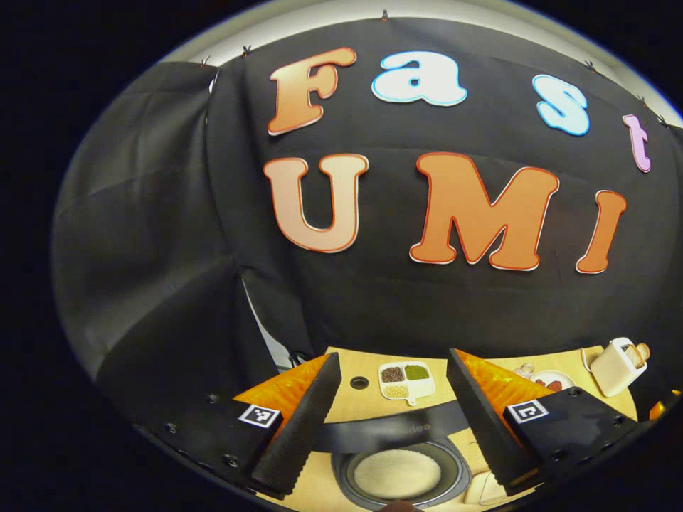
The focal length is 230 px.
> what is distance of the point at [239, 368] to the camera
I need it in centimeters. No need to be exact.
Somewhere near 81 centimeters.
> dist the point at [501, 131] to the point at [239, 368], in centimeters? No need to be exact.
It comes to 128 centimeters.
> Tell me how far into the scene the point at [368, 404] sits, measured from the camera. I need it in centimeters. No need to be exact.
I'd estimate 51 centimeters.
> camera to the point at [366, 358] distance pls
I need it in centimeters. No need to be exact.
About 71 centimeters from the camera.
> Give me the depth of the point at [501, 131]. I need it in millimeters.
I'd estimate 342 millimeters.
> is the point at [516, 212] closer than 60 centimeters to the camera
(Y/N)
Y
